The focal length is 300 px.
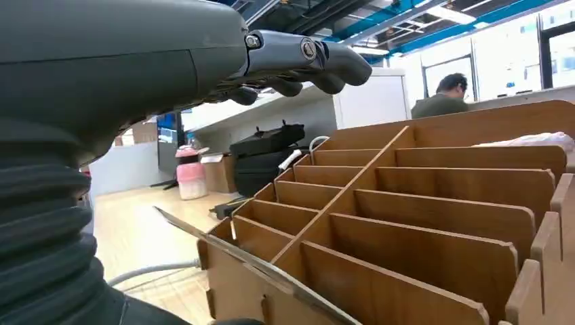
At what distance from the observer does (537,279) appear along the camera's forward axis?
89 millimetres

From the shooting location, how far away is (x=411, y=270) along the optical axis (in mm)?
130

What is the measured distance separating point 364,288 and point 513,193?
0.081 metres

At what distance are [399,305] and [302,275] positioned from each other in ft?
0.186

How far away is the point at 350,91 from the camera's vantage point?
1.667 ft

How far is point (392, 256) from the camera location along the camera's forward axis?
0.137 m

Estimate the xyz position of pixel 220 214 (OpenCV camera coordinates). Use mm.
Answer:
(-128, 98, 568)

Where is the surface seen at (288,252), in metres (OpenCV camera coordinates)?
(0.001, 0.046, 0.151)

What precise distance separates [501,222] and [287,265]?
0.096 metres

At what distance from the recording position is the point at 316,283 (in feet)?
0.485

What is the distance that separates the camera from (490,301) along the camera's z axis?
0.347 ft

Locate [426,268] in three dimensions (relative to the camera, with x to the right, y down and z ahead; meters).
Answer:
(0.059, 0.044, 0.124)

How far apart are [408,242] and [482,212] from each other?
3.2 centimetres

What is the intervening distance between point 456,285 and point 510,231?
30 millimetres

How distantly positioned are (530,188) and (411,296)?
0.075 meters

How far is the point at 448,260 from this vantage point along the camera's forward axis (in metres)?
0.116

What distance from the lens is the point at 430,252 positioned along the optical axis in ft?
0.399

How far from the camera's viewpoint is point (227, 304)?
0.197 m
